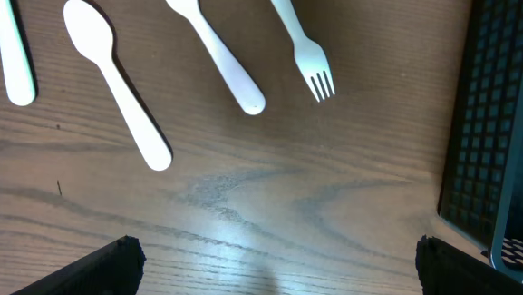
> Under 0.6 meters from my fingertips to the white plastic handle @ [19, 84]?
Yes
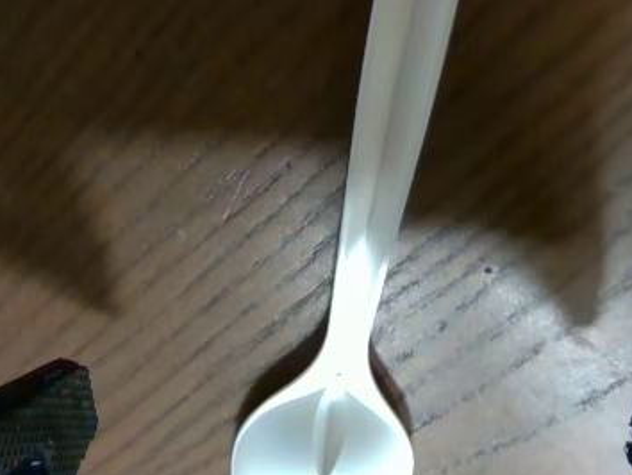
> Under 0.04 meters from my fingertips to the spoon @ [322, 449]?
Yes
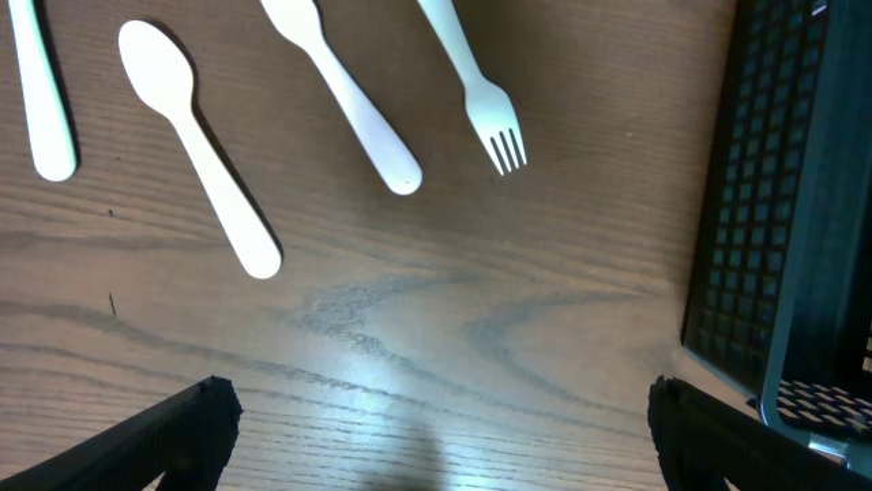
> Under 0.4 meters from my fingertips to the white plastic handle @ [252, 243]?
Yes
